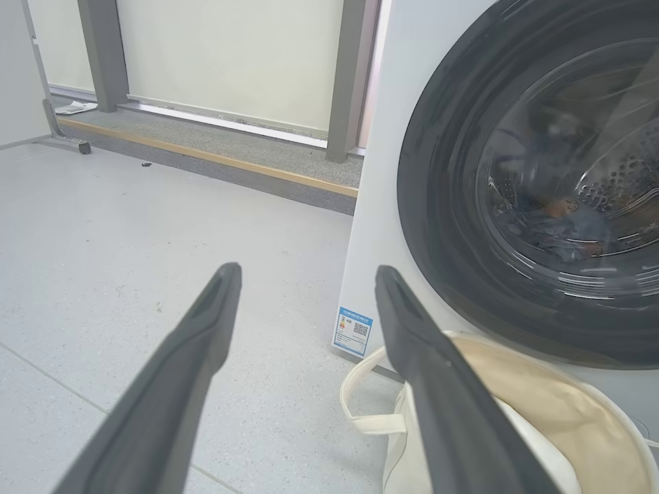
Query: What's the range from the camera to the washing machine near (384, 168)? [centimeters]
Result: ~45.2 cm
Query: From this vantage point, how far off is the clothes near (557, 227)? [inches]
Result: ~18.4 in
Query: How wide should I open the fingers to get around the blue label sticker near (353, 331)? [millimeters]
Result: ~61 mm
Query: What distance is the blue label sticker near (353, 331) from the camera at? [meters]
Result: ~0.612 m
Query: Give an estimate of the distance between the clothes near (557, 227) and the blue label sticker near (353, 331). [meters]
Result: ~0.359 m
